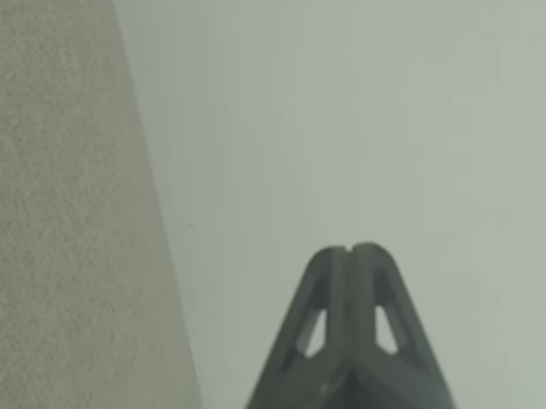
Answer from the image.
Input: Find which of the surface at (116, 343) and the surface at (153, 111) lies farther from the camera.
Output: surface at (153, 111)
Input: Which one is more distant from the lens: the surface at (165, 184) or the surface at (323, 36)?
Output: surface at (165, 184)
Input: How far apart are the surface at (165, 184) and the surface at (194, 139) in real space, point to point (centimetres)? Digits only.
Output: 5.9
